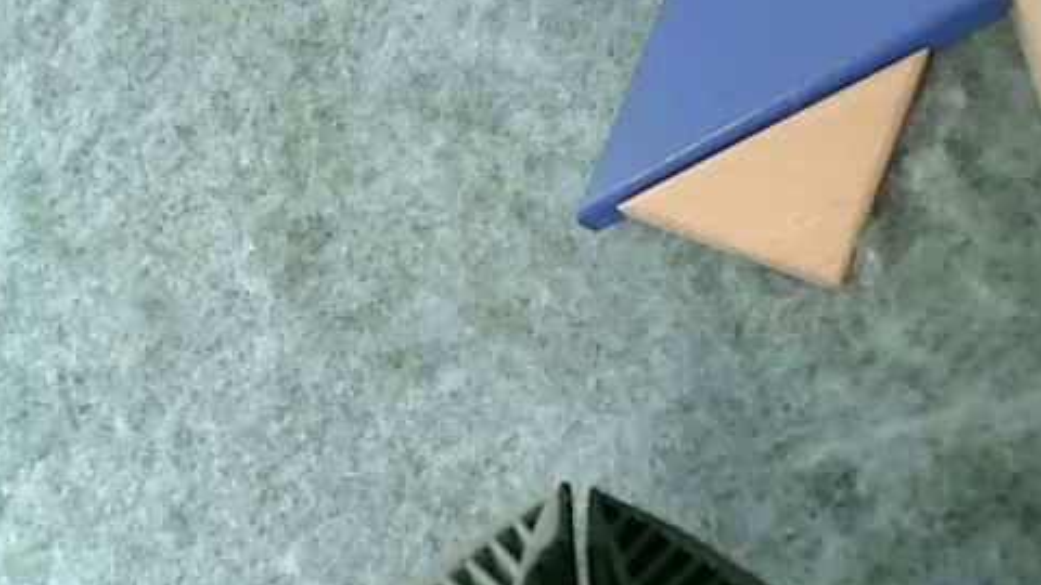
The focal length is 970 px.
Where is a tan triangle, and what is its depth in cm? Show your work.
Pixel: (786, 172)
Edges: (771, 125), (847, 274)
Apparent size = sqrt((847 - 771)^2 + (274 - 125)^2) = 167 px
True size: about 2.4 cm
Distance = focal length * true size / apparent size = 970 * 2.4 / 167 = 13.9 cm
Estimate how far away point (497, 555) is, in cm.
11.0
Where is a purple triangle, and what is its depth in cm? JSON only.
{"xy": [777, 53], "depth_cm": 13.7}
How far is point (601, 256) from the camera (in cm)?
15.5
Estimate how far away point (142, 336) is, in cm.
19.2
